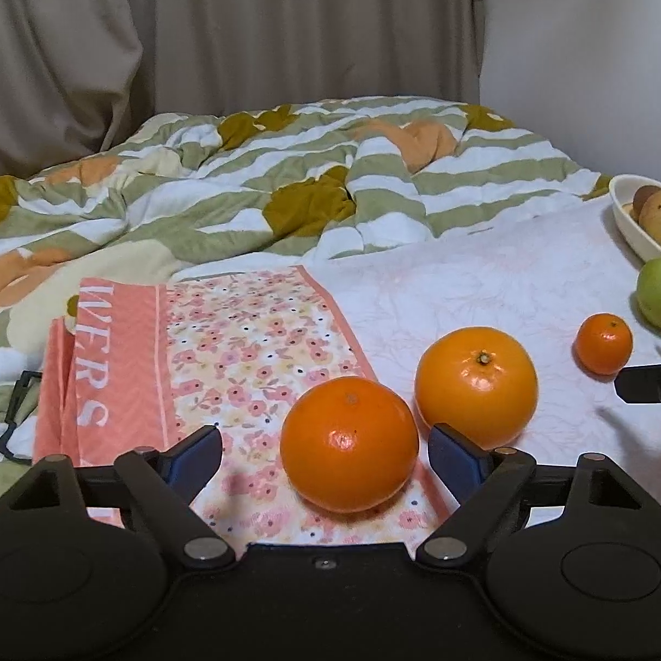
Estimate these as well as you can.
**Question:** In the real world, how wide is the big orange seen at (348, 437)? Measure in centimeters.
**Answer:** Around 5.6 cm.

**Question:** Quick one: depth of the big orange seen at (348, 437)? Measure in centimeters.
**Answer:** Around 15.0 cm.

